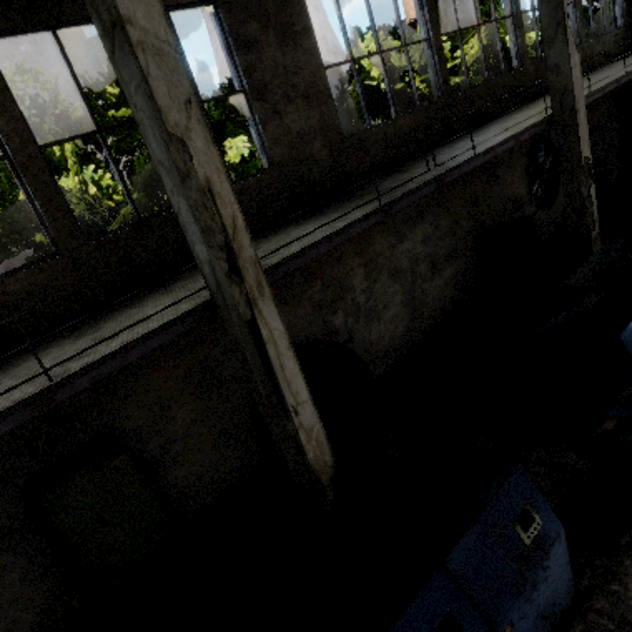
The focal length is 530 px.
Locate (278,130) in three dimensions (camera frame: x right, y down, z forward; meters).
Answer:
(-0.68, -3.20, 9.97)

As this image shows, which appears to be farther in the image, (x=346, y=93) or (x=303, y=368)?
(x=346, y=93)

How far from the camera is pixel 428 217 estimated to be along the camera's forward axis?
12996 mm

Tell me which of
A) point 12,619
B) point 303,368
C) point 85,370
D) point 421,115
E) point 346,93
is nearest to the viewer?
point 85,370

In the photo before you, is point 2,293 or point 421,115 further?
point 421,115

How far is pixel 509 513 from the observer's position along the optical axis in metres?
4.88

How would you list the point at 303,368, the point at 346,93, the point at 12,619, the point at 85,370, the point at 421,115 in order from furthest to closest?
the point at 346,93, the point at 421,115, the point at 303,368, the point at 12,619, the point at 85,370

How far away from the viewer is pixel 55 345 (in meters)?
6.58

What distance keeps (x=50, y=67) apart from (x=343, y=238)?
3051 inches

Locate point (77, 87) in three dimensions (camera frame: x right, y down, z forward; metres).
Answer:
(-3.26, -3.05, 7.68)

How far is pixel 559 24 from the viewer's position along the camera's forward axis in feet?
35.8

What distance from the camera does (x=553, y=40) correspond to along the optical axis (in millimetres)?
11073

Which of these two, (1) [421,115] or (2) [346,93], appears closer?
(1) [421,115]

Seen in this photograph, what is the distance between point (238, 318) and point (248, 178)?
4.46 meters

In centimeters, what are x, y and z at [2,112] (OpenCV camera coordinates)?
(-391, -248, 697)

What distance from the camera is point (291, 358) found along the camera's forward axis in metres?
6.17

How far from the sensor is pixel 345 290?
11.1 metres

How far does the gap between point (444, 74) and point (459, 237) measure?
3723 millimetres

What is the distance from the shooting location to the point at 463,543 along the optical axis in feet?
14.7

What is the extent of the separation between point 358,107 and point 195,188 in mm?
21567

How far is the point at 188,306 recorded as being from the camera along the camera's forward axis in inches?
236

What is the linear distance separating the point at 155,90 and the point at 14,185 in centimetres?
1306

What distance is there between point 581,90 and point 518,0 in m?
5.82
